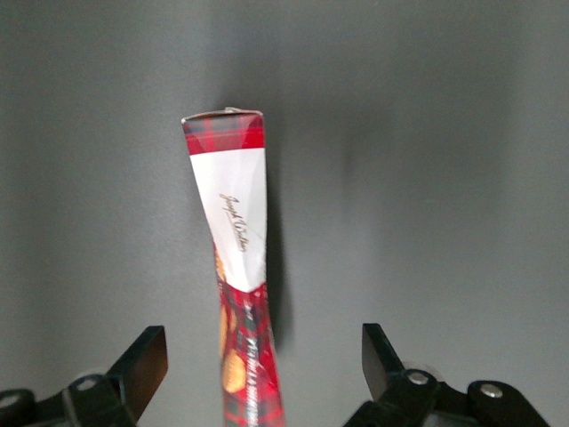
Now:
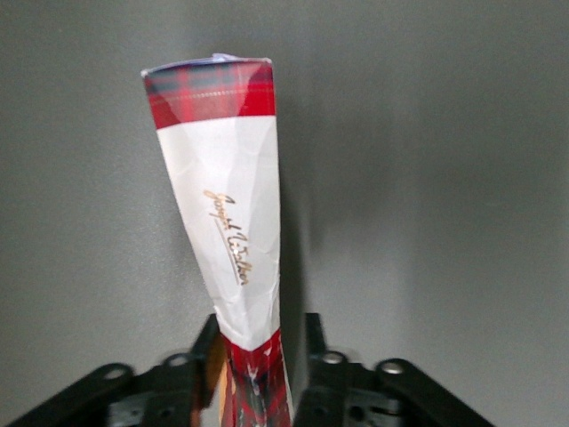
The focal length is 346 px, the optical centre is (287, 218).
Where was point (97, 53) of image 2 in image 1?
[129, 81]
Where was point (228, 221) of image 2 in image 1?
[234, 213]
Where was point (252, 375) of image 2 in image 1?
[248, 307]
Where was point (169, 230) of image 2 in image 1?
[182, 217]
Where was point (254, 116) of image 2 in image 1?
[251, 148]
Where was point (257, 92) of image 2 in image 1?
[253, 134]
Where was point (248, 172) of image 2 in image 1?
[247, 182]
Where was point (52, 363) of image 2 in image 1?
[91, 318]
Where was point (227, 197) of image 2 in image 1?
[234, 198]
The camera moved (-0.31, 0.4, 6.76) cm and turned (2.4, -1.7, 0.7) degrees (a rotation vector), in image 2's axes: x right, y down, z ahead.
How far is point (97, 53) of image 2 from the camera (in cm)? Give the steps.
In image 1: (129, 81)
Lens distortion: small
With the camera's turn undone = (129, 81) rotated by (-2.4, 1.7, -0.7) degrees = (142, 101)
Disparity in y = 101 - 53 = 48 px
Pixels from centre = 101 - 218 = -117 px
Depth = (focal length × move down - pixels from centre × move ahead) / disparity = (346 × 0.4 - (-117) × 6.76) / 48 = (138.4 - (-790.92)) / 48 = 929.32 / 48 = 19.4 cm
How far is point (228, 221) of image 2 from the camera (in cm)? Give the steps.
In image 1: (234, 213)
Lens distortion: small
With the camera's turn undone = (234, 213) rotated by (-2.4, 1.7, -0.7) degrees = (244, 228)
Disparity in x = 244 - 228 = 16 px
Pixels from centre = 244 - 287 = -43 px
Depth = (focal length × move right - pixels from centre × move ahead) / disparity = (346 × (-0.31) - (-43) × 6.76) / 16 = (-107.26 - (-290.68)) / 16 = 183.42 / 16 = 11.5 cm
